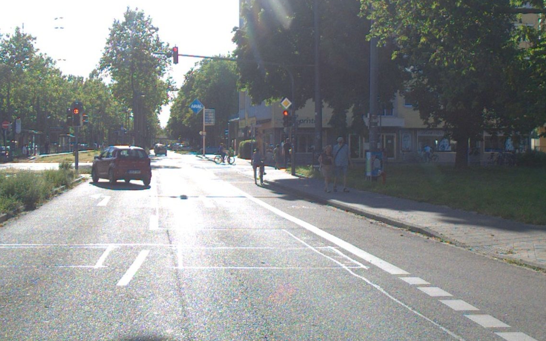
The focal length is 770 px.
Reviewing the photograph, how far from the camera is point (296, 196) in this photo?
25.4 m

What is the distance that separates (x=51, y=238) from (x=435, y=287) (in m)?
6.66

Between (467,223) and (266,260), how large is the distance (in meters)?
5.72

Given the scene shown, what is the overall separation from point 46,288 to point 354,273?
11.9 ft

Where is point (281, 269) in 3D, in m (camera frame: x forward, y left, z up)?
(9.60, -0.10, -1.17)

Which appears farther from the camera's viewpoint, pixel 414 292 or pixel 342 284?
pixel 342 284

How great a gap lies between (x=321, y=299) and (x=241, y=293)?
87cm

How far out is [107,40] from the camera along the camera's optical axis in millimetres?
75832

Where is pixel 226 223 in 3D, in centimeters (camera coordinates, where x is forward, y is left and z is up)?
(1544, 92, -102)

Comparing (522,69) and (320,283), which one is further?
(522,69)

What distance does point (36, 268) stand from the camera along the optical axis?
9.34m

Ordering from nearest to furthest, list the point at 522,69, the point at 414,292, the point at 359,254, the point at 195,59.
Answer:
the point at 414,292 → the point at 359,254 → the point at 522,69 → the point at 195,59

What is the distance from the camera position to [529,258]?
35.3ft

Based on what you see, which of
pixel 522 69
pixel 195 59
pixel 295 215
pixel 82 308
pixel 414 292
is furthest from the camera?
pixel 195 59

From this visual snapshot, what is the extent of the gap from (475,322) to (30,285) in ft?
14.8

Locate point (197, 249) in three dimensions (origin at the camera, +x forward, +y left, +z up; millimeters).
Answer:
(11568, 1128, -1126)

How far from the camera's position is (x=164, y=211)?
1841cm

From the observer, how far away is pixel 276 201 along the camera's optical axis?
75.7 ft

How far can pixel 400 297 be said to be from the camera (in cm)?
793

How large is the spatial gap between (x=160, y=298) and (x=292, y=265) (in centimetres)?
270

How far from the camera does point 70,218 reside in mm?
16091

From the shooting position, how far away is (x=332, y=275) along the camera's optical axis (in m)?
9.25
